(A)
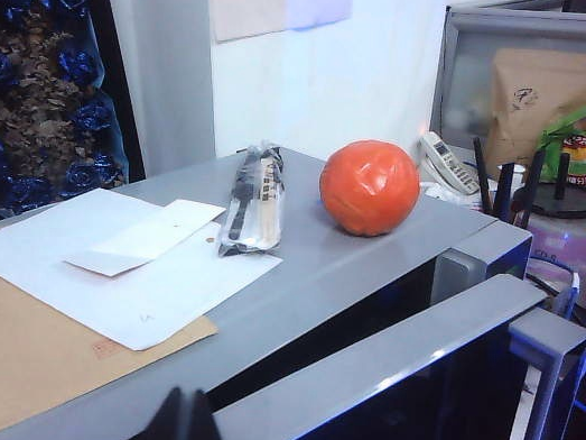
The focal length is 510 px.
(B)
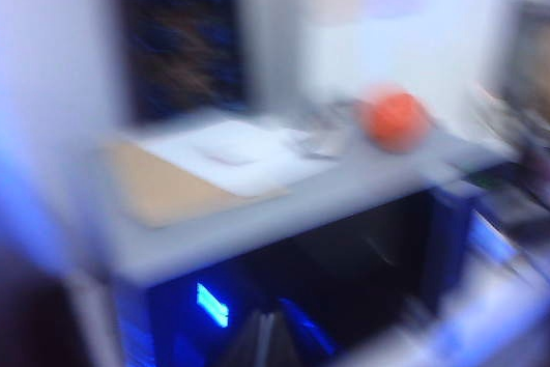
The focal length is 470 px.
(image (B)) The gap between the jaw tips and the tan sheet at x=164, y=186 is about 16.9 inches.
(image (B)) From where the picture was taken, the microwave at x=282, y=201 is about 18.5 inches away.
